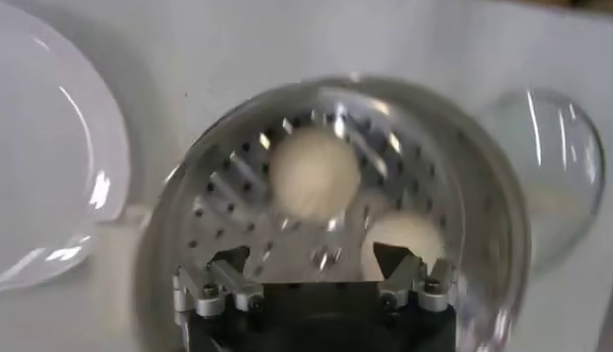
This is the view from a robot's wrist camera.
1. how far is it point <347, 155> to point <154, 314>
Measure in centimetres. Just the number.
18.2
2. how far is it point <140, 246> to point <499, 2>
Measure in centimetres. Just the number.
51.0
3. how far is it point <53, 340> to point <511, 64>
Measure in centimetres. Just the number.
71.1
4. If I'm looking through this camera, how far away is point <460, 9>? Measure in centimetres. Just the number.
44.0
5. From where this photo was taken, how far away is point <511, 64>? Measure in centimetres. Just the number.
46.9
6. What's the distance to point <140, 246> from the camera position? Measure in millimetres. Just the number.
230
